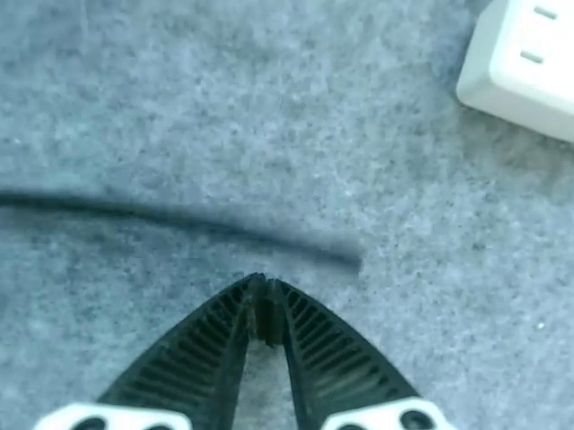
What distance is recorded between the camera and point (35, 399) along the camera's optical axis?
140 mm

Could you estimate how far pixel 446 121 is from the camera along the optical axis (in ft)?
0.498

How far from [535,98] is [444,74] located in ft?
0.111

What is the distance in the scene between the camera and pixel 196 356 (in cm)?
9.4

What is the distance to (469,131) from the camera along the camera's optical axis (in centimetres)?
15.3

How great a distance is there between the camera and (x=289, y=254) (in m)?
0.148

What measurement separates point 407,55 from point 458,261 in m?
0.079

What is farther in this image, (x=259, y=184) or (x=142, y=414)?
(x=259, y=184)

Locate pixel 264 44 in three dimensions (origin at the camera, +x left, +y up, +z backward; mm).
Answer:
(12, 62, -145)

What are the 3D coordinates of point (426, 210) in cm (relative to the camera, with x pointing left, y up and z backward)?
(-4.8, 0.2, -15.2)

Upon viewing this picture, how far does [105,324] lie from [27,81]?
88 millimetres

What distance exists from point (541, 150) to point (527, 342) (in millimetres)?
74

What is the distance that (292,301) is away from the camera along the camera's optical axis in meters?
0.116

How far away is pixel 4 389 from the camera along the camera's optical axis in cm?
13.9

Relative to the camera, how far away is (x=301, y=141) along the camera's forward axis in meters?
0.147

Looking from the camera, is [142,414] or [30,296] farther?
[30,296]

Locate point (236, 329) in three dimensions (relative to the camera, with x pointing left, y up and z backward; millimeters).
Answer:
(16, -29, -104)

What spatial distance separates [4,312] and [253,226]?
3.54 inches

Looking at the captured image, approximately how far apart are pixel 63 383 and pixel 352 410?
0.371 feet

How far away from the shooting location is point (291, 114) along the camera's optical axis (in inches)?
5.76
